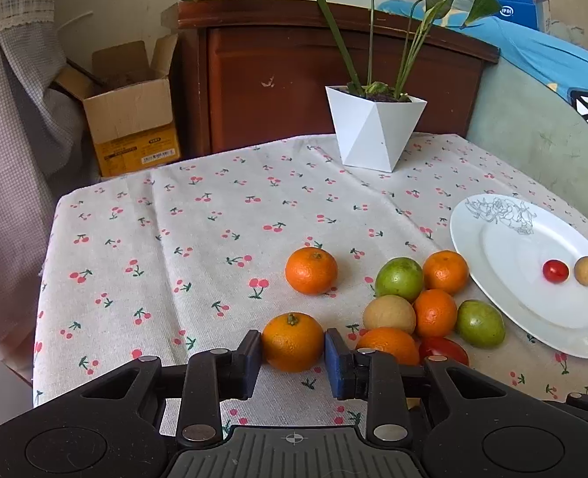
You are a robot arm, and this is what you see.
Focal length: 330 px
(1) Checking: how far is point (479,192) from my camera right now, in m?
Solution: 0.332 m
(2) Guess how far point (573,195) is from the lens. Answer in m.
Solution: 0.353 m
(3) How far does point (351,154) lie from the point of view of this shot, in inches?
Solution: 13.6 in
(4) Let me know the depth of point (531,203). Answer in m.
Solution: 0.320 m
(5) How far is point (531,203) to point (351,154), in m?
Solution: 0.231 m
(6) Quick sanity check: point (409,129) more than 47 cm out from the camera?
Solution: no
